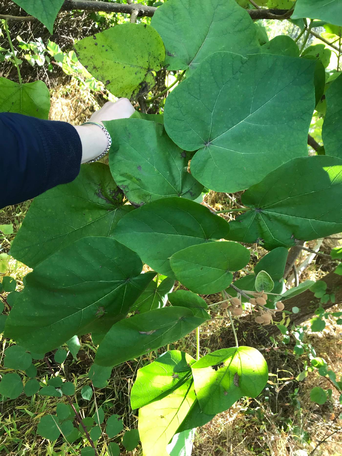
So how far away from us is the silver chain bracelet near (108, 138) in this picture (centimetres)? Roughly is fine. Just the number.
74

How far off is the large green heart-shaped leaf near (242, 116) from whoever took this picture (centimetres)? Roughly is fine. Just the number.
66

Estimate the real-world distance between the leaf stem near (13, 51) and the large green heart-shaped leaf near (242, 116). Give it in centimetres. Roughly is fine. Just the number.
41

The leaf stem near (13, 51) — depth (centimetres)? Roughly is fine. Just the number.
71

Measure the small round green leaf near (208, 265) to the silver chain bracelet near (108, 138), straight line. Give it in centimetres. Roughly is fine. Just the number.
30

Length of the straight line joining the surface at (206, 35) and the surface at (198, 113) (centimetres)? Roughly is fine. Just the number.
16

